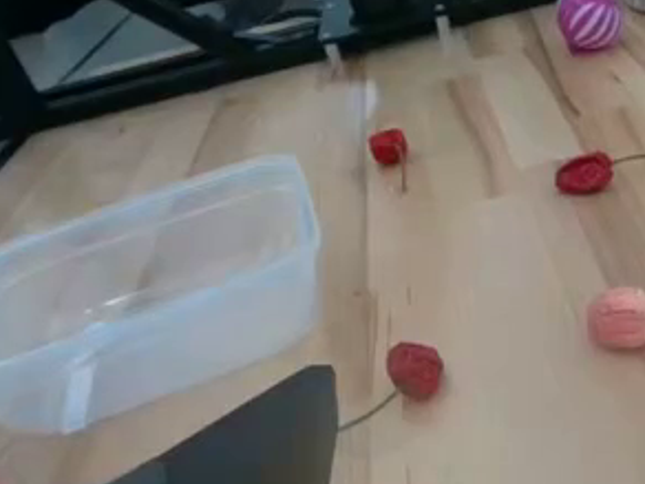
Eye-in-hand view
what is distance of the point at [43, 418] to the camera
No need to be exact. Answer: about 34 centimeters
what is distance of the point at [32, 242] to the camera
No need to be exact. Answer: about 41 centimeters
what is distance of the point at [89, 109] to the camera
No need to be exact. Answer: about 75 centimeters
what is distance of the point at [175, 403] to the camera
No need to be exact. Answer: about 34 centimeters
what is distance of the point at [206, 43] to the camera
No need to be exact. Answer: about 72 centimeters
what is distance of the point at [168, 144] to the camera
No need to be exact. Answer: about 63 centimeters
